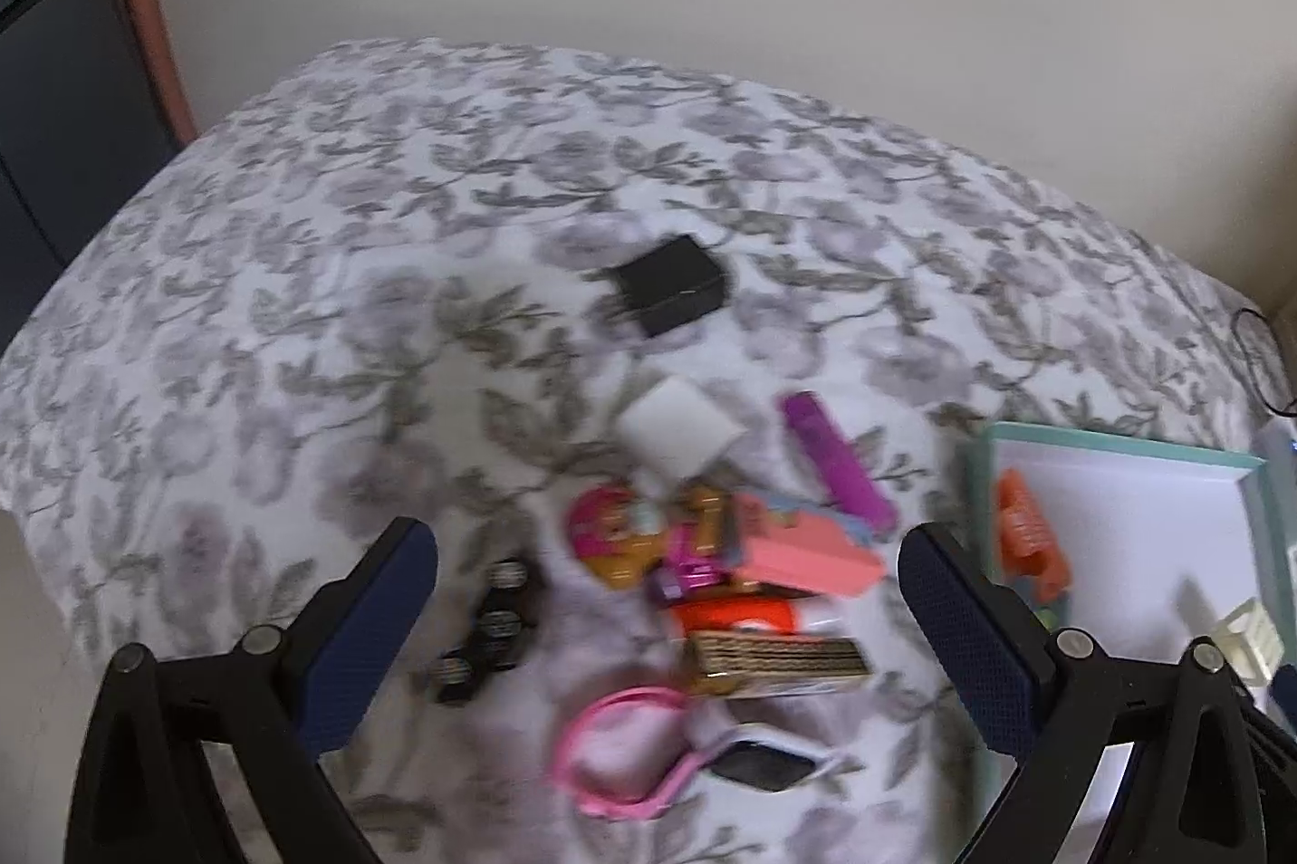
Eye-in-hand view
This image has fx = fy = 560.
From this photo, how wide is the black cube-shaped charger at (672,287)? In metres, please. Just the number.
0.058

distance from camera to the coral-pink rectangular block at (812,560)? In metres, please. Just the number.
0.198

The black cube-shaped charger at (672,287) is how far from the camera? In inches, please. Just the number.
11.4

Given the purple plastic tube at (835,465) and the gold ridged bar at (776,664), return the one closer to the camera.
gold ridged bar

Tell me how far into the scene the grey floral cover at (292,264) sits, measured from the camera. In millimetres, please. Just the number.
330

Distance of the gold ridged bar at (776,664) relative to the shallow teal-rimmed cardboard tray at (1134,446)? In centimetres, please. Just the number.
24.9

